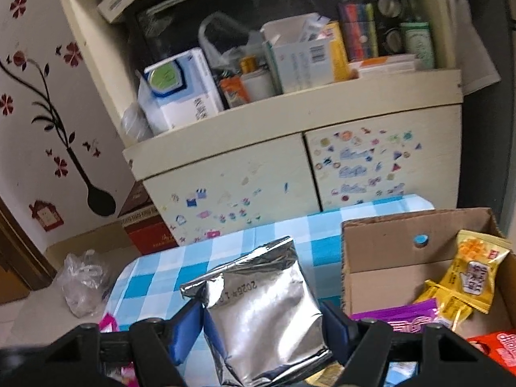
(1) which is nearer, the open cardboard box or the yellow snack packet at pixel (474, 274)
Use a full sentence.
Solution: The nearer to the camera, of the open cardboard box and the yellow snack packet at pixel (474, 274), is the yellow snack packet.
(2) What's the real length of the cream cabinet, longest dimension? Answer in centimetres. Use a full sentence.
Solution: In the real world, the longest dimension of the cream cabinet is about 25.6 centimetres.
(3) Who's farther from the camera here, the cream cabinet or the silver foil packet at pixel (264, 319)? Use a full sentence.
Solution: As for the cream cabinet and the silver foil packet at pixel (264, 319), the farther away is the cream cabinet.
